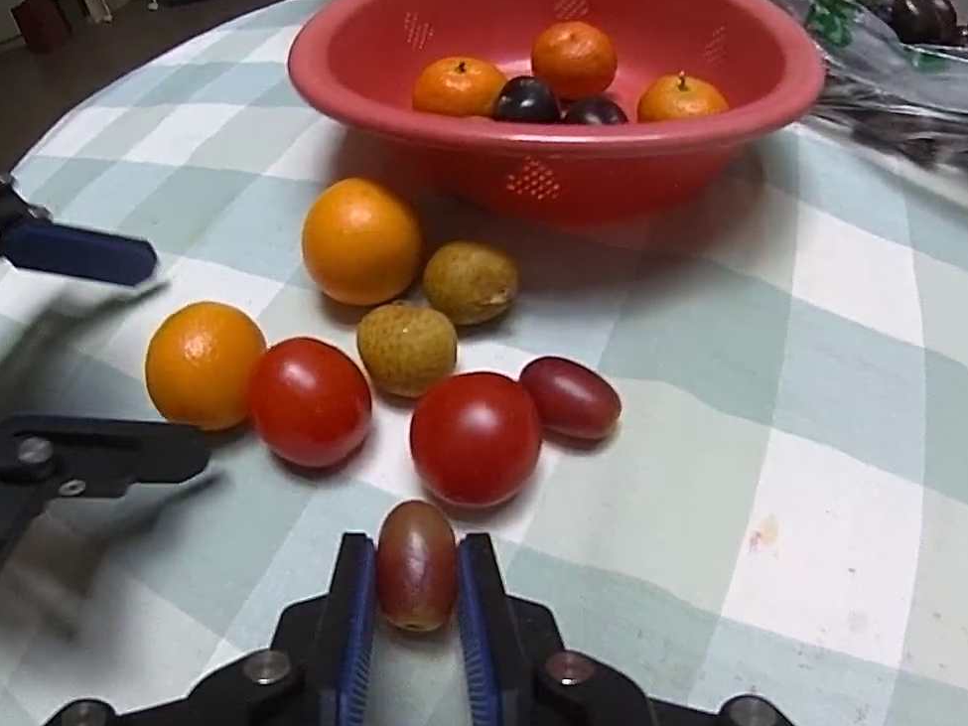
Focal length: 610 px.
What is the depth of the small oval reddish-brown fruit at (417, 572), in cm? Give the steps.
Real span ≈ 2.9 cm
Edge pixels: (417, 500), (417, 634)
Span in the image = 634 - 500 = 134 px
Depth = focal length * real span / span in the image = 610 * 2.9 / 134 = 13.2 cm
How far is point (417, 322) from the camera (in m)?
0.158
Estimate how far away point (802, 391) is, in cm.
15.0
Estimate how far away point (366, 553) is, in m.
0.115
